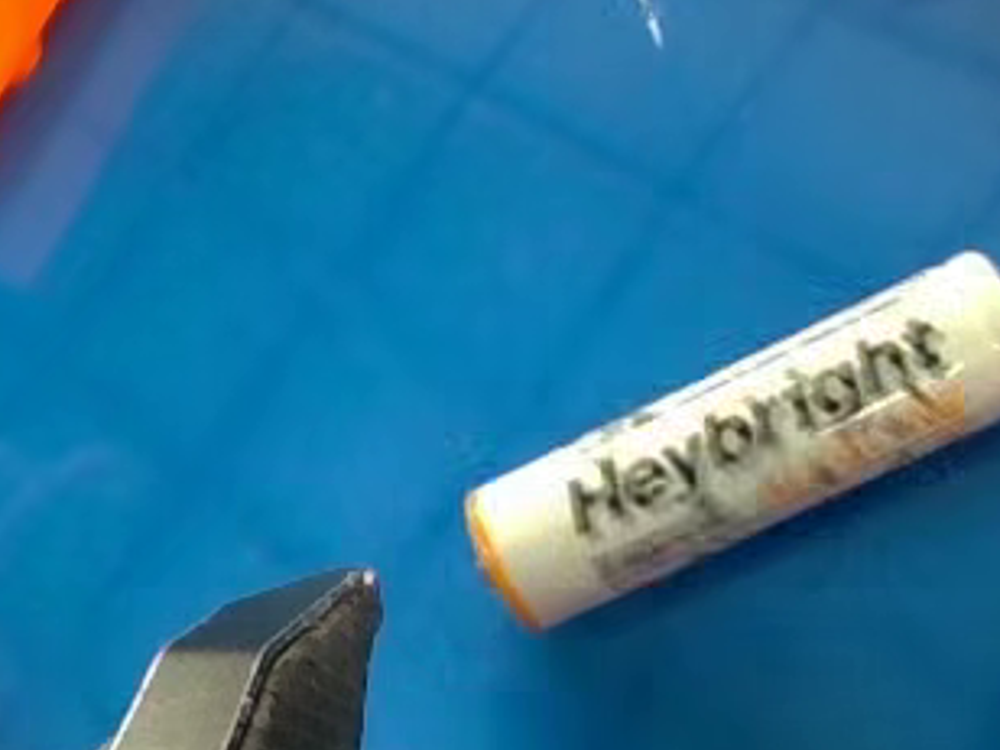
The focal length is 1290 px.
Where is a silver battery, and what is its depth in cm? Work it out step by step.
Pixel: (761, 439)
Opposite edges: (721, 371), (791, 517)
Apparent size = sqrt((791 - 721)**2 + (517 - 371)**2) = 162 px
Actual size ~ 1.4 cm
Distance = focal length * actual size / apparent size = 1290 * 1.4 / 162 = 11.1 cm
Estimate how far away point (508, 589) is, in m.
0.111
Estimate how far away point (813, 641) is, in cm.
11.2
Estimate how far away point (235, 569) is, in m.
0.132
